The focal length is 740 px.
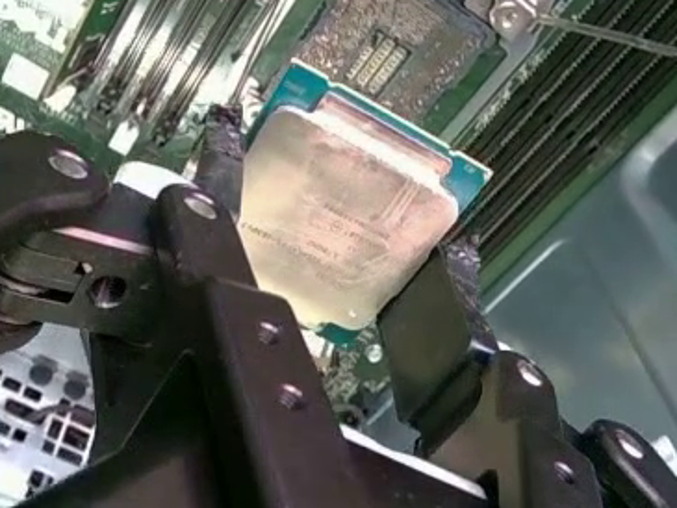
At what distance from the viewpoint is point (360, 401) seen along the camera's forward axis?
0.32m

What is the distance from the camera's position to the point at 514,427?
102mm

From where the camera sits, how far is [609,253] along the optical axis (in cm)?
24.9

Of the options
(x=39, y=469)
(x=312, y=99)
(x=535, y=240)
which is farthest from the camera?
(x=535, y=240)

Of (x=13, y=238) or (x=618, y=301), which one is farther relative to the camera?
(x=618, y=301)

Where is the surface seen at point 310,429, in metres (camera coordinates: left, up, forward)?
(0.003, -0.018, 0.075)

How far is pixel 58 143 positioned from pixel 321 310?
2.80 inches

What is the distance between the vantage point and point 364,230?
147 millimetres

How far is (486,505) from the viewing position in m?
0.09

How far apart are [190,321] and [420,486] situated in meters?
0.03

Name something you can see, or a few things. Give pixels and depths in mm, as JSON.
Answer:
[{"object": "cpu", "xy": [347, 212], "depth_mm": 144}]

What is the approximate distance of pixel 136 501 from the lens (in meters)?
0.06

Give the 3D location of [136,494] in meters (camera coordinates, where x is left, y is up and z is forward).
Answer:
(0.018, -0.022, 0.065)

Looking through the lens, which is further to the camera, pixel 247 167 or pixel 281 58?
pixel 281 58

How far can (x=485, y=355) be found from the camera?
12.8 cm

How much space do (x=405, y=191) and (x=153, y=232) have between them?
0.180 feet

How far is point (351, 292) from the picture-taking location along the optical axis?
6.12 inches
